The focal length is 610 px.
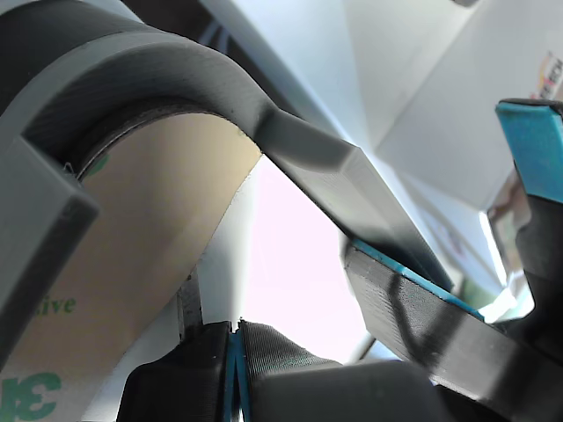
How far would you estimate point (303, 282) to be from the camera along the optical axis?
0.15 meters

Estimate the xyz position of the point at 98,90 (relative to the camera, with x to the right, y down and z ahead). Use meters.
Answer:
(-0.031, -0.021, 0.091)

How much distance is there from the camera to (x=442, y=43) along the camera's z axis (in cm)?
33.6

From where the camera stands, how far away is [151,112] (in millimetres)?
95

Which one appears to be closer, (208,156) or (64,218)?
(64,218)

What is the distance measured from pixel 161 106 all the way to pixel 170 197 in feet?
0.05

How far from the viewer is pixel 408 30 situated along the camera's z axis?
1.008 ft

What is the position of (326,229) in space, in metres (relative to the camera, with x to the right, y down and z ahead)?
(0.008, 0.001, 0.146)

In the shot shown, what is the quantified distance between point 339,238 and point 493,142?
0.627 ft

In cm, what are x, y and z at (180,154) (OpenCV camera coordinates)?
(-1.9, -1.2, 10.1)

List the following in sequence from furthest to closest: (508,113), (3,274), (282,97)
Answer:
(282,97)
(508,113)
(3,274)

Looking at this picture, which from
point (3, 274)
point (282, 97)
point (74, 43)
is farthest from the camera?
point (282, 97)

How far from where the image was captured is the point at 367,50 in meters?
0.29

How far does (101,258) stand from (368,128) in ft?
0.80

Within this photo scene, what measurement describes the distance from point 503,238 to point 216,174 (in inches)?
11.27

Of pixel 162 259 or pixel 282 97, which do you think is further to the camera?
pixel 282 97

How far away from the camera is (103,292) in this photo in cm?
10.2

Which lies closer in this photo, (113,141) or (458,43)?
(113,141)

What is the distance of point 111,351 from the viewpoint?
11.0 centimetres

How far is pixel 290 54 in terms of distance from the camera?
258mm

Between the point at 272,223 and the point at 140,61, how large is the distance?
50 mm

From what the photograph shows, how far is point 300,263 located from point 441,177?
0.625 feet

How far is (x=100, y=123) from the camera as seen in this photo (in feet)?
0.30
